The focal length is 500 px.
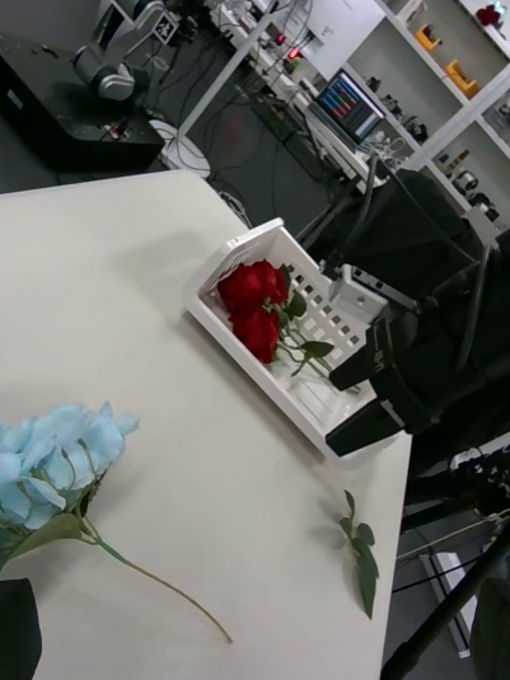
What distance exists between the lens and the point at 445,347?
36.2 cm

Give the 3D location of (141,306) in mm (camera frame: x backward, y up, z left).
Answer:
(-671, 44, 151)

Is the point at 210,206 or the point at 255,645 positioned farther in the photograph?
the point at 210,206

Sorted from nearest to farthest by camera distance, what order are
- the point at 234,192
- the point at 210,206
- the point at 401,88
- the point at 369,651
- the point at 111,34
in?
the point at 369,651, the point at 210,206, the point at 111,34, the point at 234,192, the point at 401,88

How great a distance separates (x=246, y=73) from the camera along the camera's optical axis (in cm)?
400.4

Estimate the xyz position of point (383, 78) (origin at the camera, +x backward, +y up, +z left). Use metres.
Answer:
(-4.209, 2.217, -1.085)

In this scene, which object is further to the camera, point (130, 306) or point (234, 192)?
point (234, 192)

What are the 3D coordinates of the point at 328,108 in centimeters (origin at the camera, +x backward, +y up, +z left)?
(-260.8, 121.0, -38.5)

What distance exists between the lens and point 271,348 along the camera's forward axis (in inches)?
28.69

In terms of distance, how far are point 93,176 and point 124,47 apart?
1.817 feet

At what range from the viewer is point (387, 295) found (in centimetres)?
38.0

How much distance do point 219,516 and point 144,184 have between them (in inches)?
23.39

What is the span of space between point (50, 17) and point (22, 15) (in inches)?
10.47

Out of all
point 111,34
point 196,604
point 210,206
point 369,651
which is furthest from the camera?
point 111,34

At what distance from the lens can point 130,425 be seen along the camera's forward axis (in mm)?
409

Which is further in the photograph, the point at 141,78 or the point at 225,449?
the point at 141,78

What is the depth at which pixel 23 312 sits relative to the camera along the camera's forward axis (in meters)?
0.531

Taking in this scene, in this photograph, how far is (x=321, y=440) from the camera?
2.314 ft

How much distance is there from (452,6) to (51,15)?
298.9 centimetres

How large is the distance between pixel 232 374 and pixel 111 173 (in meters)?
1.921

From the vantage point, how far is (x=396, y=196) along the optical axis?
1887 millimetres

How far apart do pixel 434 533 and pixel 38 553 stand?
2360mm

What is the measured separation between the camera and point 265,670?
1.529 feet
